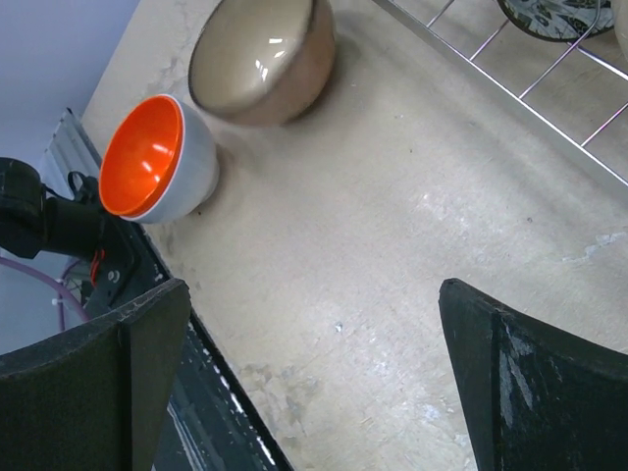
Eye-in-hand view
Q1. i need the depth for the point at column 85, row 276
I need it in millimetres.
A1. 528 mm

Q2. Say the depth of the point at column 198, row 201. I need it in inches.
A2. 15.3 in

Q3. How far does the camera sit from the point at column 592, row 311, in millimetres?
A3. 205 mm

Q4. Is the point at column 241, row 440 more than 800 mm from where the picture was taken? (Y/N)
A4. N

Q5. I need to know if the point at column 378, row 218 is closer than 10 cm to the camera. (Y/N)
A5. N

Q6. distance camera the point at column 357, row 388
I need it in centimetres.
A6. 27.4 cm

